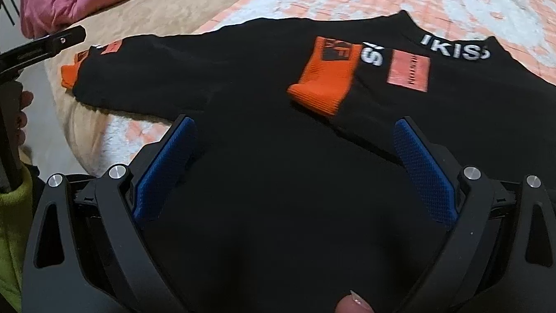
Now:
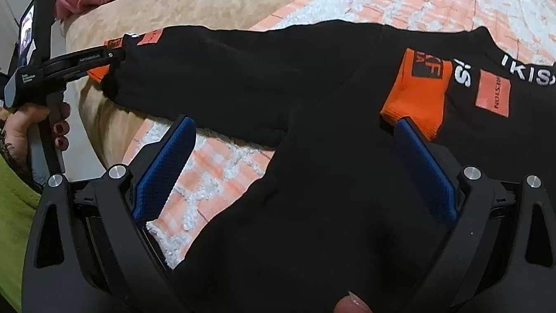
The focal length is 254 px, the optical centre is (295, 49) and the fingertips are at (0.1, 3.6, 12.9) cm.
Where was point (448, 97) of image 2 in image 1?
[355, 76]
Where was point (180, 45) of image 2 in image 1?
[135, 51]
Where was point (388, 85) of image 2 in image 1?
[300, 69]
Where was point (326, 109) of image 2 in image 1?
[241, 92]
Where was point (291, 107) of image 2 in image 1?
[210, 91]
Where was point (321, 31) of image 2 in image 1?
[245, 29]
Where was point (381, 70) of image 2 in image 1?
[294, 57]
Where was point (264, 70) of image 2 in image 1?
[196, 65]
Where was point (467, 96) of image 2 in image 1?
[377, 74]
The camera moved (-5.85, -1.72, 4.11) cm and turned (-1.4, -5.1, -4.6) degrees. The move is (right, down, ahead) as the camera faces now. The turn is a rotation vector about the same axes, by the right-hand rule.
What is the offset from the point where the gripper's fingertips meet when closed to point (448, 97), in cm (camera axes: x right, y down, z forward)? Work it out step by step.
In image 1: (355, 76)
Lens distortion: too large to triangulate
Estimated depth ≈ 19.4 cm
Right of the camera ≈ 13.7 cm
Down from the camera ≈ 4.3 cm
Offset = (right, down, depth) − fingertips = (13.7, 4.3, 19.4) − (0.1, 3.6, 12.9) = (13.6, 0.7, 6.5) cm
If I closed now, would that point be between the fingertips? no
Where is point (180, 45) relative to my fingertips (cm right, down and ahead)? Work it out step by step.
In image 1: (135, 51)
Lens distortion: too large to triangulate
Estimated depth ≈ 28.4 cm
Right of the camera ≈ -13.8 cm
Down from the camera ≈ -0.5 cm
Offset = (right, down, depth) − fingertips = (-13.8, -0.5, 28.4) − (0.1, 3.6, 12.9) = (-13.9, -4.1, 15.5) cm
If I closed now, would that point be between the fingertips? no
